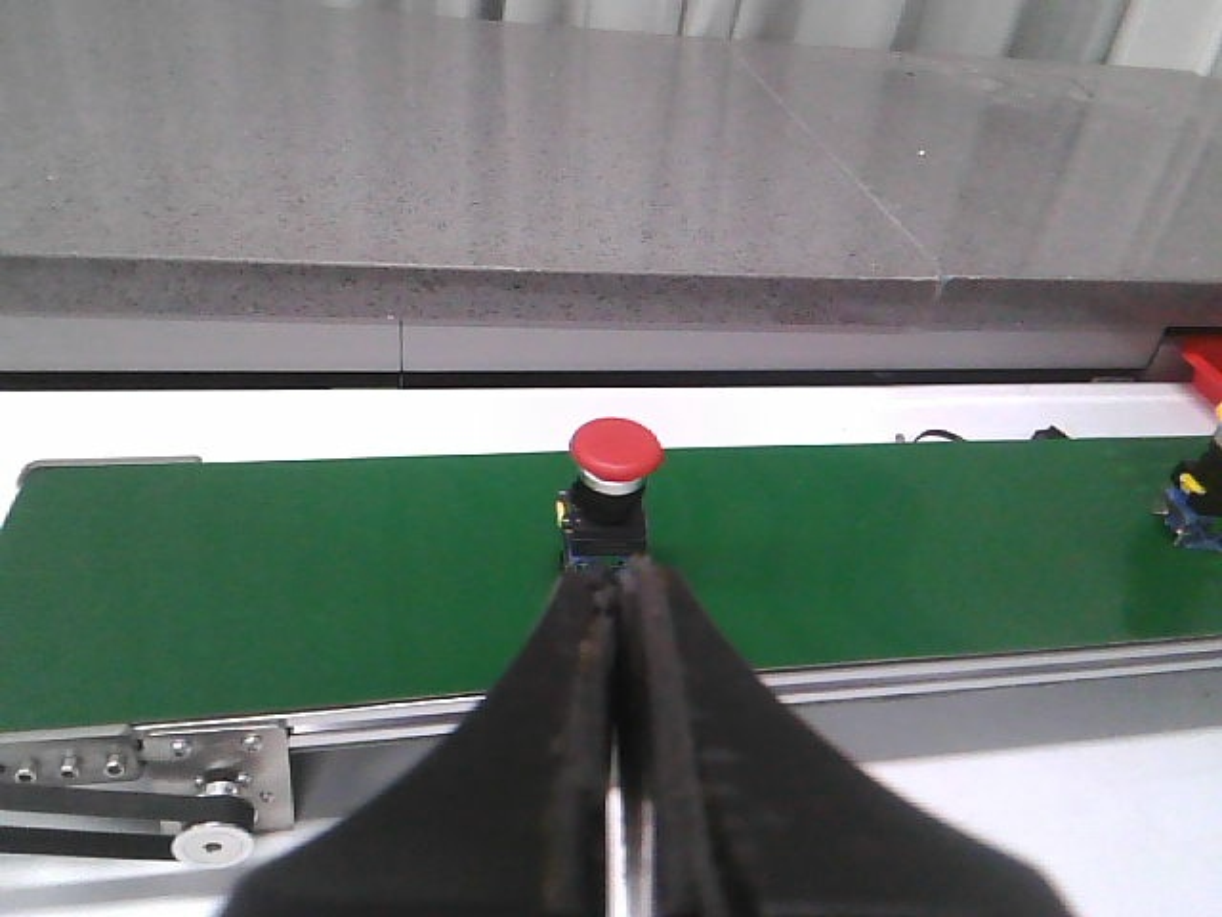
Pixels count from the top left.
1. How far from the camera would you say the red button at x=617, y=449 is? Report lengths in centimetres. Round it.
Approx. 38 centimetres
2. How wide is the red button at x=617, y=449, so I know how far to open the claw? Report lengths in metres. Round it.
Approx. 0.04 metres
